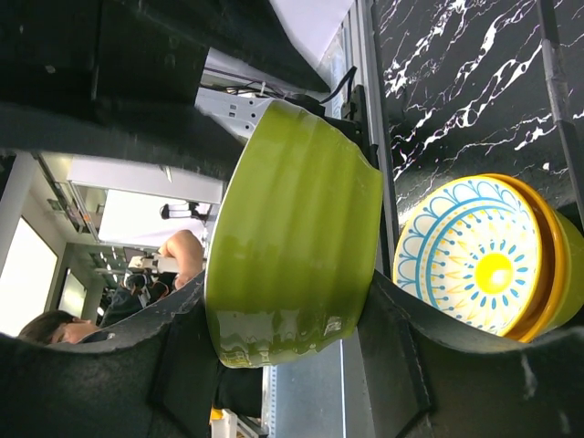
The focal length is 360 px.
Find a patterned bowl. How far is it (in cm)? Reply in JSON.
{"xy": [469, 253], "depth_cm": 28.9}
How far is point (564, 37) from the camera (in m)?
0.28
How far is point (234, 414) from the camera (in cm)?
106.3
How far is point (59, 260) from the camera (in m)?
4.97
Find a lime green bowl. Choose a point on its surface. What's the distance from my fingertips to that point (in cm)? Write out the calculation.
Where the fingertips would meet: pixel (291, 269), depth ≈ 14.9 cm
Lime green bowl: pixel (290, 264), depth ≈ 10.3 cm
Forward = object depth - fingertip depth = 10.3 - 14.9 = -4.6 cm
Right of the fingertips ≈ 0.0 cm
Down from the fingertips ≈ -0.8 cm
Distance = √(forward² + right² + down²) = √((-4.6)² + 0.0² + (-0.8)²) = 4.7 cm
